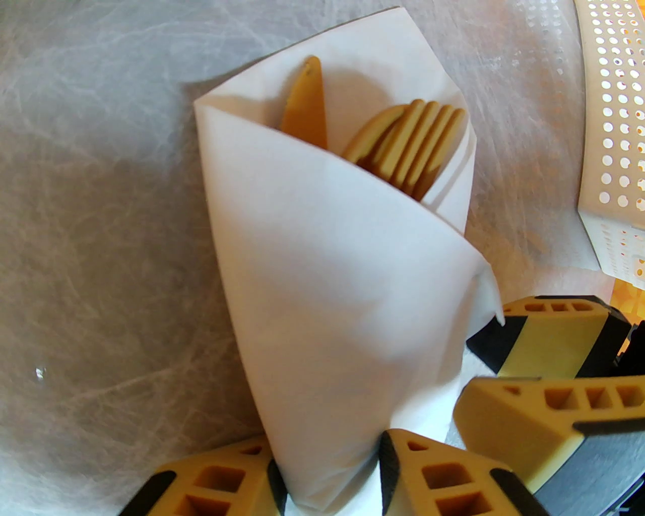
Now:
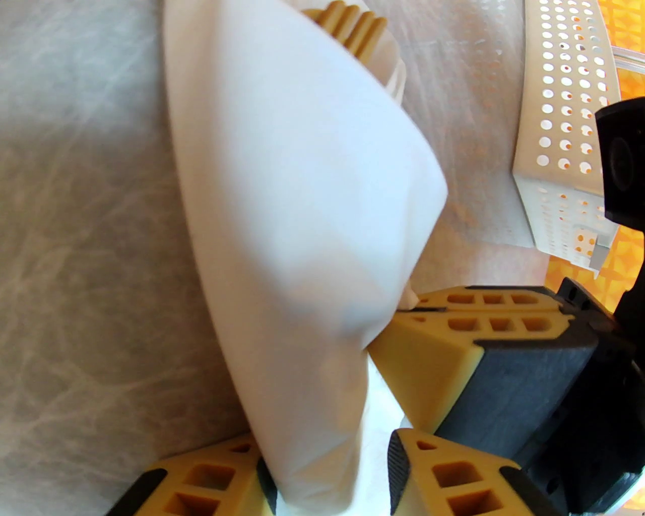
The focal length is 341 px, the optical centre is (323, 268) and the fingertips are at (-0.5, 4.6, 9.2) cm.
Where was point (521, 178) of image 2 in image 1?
[585, 214]
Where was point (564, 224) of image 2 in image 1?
[624, 254]
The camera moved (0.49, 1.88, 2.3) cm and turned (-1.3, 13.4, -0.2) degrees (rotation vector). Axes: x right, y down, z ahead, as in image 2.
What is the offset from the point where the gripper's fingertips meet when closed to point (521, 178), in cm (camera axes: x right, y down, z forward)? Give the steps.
In image 1: (585, 214)
Lens distortion: too large to triangulate
Depth ≈ 19.0 cm
Right of the camera ≈ 13.1 cm
Down from the camera ≈ -6.0 cm
Offset = (right, down, depth) - fingertips = (13.1, -6.0, 19.0) - (-0.5, 4.6, 9.2) = (13.6, -10.6, 9.8) cm
Would the fingertips close on that exact spot? no
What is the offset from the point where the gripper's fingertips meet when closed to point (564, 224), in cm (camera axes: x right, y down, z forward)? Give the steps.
In image 1: (624, 254)
Lens distortion: too large to triangulate
Depth ≈ 21.1 cm
Right of the camera ≈ 18.8 cm
Down from the camera ≈ -3.4 cm
Offset = (right, down, depth) - fingertips = (18.8, -3.4, 21.1) - (-0.5, 4.6, 9.2) = (19.3, -8.0, 11.9) cm
Would the fingertips close on that exact spot? no
